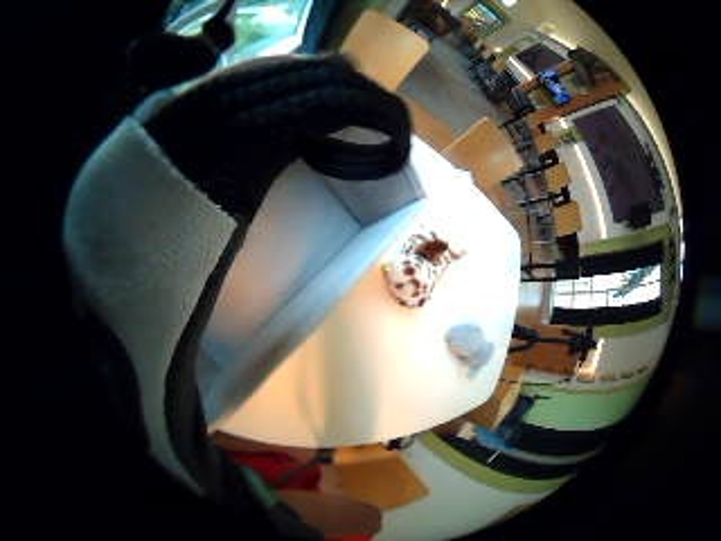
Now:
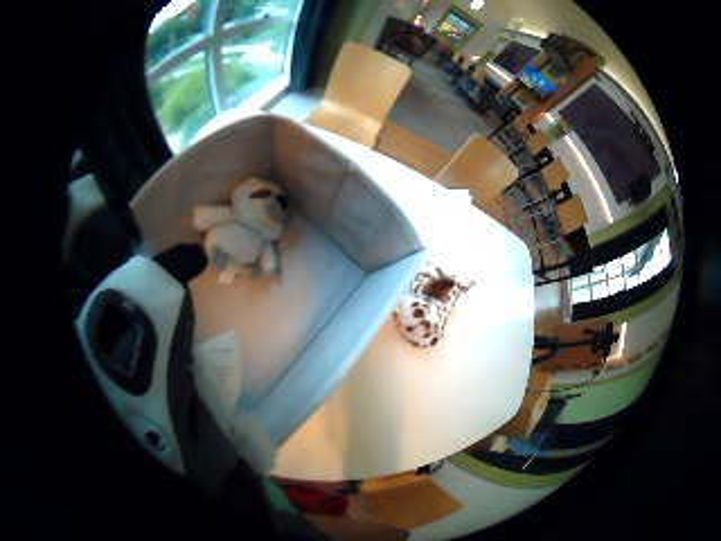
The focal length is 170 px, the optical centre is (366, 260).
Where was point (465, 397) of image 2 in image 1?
[443, 367]
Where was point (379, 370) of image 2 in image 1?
[364, 325]
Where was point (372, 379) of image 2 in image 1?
[357, 334]
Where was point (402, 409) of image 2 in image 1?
[382, 369]
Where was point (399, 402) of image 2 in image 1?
[381, 361]
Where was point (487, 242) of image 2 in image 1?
[482, 221]
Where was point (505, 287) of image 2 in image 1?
[493, 268]
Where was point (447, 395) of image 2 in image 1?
[427, 362]
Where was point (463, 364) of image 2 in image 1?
[445, 332]
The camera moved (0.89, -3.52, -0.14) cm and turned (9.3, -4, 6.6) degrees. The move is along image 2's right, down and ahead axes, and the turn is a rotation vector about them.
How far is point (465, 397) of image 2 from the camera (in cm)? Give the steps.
Match in image 1: (443, 367)
Lens distortion: too large to triangulate
Depth by eye ≈ 28.6 cm
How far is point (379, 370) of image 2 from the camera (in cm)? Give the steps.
Match in image 1: (364, 325)
Lens distortion: too large to triangulate
Depth by eye ≈ 26.0 cm
